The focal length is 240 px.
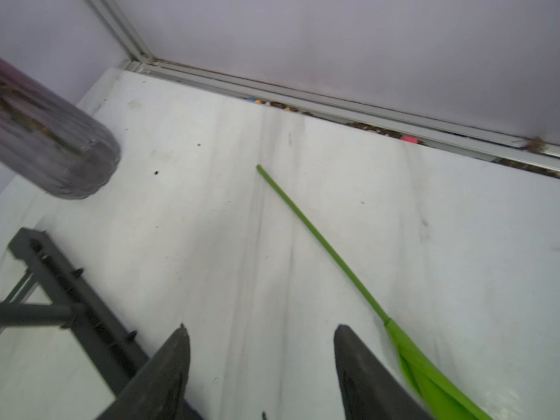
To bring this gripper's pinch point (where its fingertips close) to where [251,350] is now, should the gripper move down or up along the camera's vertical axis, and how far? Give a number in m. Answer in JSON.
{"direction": "down", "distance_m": 0.053}

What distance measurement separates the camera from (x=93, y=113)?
364 millimetres

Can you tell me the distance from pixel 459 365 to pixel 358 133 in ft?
0.60

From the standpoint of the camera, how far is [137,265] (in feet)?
0.77

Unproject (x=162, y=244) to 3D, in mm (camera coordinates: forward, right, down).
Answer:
(239, -125, 34)

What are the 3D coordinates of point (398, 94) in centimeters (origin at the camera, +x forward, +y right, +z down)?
(26.3, 12.5, -11.6)

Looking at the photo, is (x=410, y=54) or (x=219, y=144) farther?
(x=219, y=144)

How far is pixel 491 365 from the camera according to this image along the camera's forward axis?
156 millimetres

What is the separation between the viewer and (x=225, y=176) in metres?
0.26

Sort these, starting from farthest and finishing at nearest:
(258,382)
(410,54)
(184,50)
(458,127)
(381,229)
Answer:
(184,50) > (458,127) > (410,54) > (381,229) > (258,382)

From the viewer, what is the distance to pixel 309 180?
0.23 meters

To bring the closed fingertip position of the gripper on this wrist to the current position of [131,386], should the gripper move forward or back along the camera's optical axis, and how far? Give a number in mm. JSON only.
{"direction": "back", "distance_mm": 32}

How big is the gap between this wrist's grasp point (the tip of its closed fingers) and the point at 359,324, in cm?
10.8

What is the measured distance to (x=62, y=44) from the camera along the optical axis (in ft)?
1.15

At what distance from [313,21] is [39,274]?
37.7 centimetres

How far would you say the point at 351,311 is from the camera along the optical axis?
0.595 feet

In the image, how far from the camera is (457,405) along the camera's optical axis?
0.14 metres

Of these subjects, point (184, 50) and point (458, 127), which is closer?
point (458, 127)

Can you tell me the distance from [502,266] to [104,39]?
617 millimetres

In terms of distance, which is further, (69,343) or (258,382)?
(69,343)

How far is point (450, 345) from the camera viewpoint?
16.3 centimetres

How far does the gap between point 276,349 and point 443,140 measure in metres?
0.23

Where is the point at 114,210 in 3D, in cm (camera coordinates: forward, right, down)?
(27.1, -20.3, 0.0)

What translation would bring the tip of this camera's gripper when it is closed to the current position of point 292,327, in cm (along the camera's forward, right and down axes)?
(8.9, 1.7, 3.6)

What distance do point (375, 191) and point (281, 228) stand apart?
87 mm

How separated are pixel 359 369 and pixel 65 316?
240mm

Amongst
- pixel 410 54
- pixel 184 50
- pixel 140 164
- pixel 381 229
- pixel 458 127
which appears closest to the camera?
pixel 381 229
